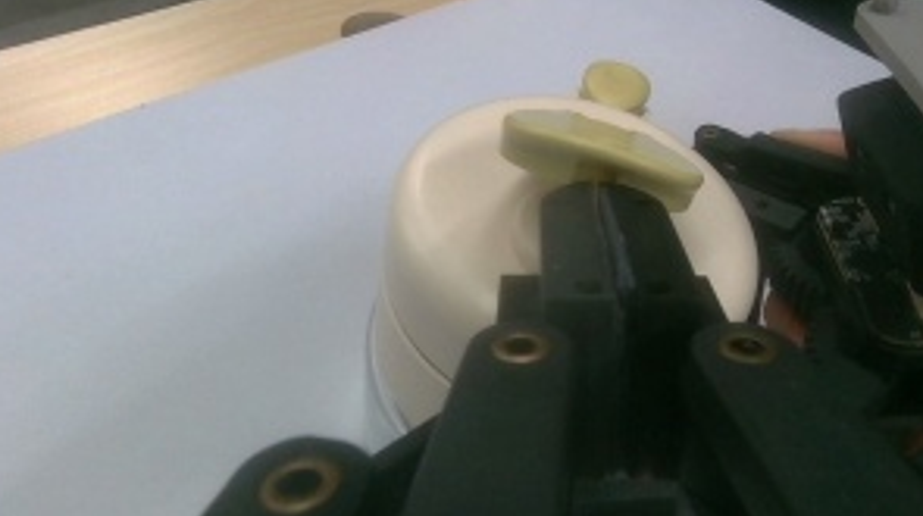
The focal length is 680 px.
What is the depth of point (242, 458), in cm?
20.2
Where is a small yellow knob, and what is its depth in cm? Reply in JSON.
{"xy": [614, 82], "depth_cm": 18.0}
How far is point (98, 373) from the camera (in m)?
0.211
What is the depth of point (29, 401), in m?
0.201
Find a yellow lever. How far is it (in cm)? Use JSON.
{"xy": [602, 139], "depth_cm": 11.0}
